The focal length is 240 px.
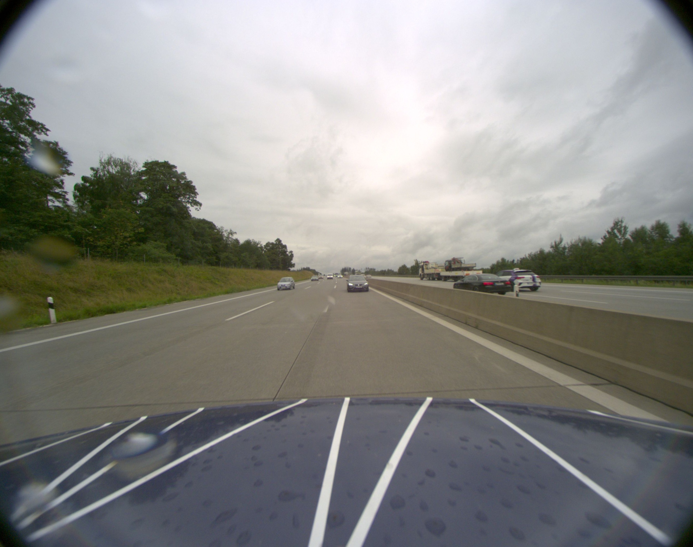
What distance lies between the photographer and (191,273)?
29203mm

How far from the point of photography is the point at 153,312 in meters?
13.0

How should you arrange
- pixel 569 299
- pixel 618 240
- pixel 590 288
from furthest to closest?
1. pixel 618 240
2. pixel 590 288
3. pixel 569 299

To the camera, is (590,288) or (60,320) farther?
(590,288)

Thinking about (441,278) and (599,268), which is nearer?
(441,278)

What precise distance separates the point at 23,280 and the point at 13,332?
794 centimetres

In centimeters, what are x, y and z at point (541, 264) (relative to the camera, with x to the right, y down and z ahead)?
(5407, -335, 6809)

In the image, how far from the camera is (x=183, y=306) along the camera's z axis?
48.9ft

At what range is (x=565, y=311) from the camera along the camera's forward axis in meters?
9.44

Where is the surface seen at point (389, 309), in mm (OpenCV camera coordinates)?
(1883, 1474, 10924)

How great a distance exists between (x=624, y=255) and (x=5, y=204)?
86417mm

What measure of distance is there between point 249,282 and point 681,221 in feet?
256

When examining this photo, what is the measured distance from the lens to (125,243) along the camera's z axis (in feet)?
116

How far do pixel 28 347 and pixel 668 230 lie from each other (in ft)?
261

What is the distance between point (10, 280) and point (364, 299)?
19.1 m

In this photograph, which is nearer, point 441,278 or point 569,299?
point 569,299

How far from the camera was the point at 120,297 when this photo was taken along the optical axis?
16962 millimetres

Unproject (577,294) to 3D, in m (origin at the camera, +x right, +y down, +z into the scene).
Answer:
(13.63, 1.09, 14.46)

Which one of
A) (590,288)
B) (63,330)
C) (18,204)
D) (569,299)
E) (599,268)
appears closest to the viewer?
(63,330)

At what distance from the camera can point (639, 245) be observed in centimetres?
4878

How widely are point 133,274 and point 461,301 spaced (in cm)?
2587

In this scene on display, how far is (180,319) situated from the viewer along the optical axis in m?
10.3

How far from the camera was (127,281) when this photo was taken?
19.5m
